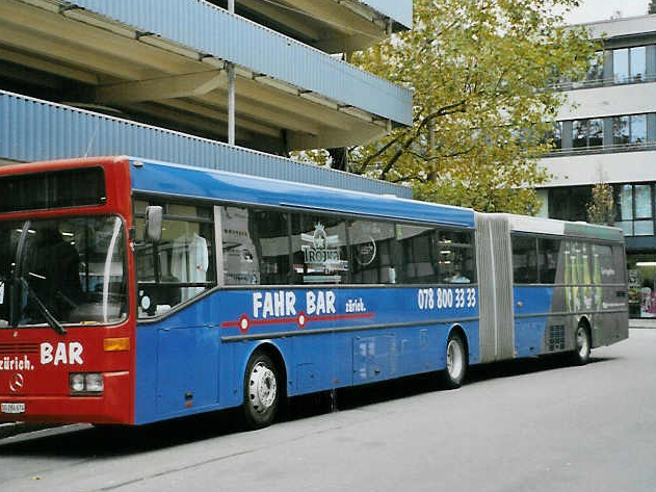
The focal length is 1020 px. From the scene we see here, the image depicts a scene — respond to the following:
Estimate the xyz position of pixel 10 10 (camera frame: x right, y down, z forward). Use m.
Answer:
(-6.33, -4.69, 20.19)

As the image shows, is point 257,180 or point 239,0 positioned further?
point 239,0

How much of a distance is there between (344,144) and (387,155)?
2.57 m

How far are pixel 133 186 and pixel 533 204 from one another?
2641 centimetres

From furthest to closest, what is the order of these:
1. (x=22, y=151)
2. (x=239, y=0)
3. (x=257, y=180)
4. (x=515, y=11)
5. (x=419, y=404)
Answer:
(x=515, y=11) → (x=239, y=0) → (x=22, y=151) → (x=419, y=404) → (x=257, y=180)

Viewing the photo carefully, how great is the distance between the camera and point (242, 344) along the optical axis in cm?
1216

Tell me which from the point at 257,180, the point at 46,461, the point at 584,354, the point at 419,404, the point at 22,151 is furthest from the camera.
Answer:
the point at 584,354

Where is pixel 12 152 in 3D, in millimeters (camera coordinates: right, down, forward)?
(-5762, -1712, 18497)

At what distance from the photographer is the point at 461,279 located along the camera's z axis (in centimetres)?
1854

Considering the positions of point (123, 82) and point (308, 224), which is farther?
point (123, 82)

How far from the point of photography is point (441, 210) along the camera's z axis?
1812 cm

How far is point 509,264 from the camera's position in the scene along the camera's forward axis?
20515mm

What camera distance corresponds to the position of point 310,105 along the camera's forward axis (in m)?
31.0

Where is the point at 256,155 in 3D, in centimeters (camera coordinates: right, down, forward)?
(-187, -236, 2654)

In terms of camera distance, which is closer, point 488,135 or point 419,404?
point 419,404

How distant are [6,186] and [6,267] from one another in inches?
35.8

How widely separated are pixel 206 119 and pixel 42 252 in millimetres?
22292

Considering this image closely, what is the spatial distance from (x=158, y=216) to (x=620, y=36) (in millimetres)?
46808

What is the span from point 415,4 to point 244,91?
36.3 ft

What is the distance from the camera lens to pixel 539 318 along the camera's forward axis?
21.4 meters

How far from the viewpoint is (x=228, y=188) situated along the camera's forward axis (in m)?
12.1

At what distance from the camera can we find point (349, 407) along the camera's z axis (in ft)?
49.8

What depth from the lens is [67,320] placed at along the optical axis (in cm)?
1019
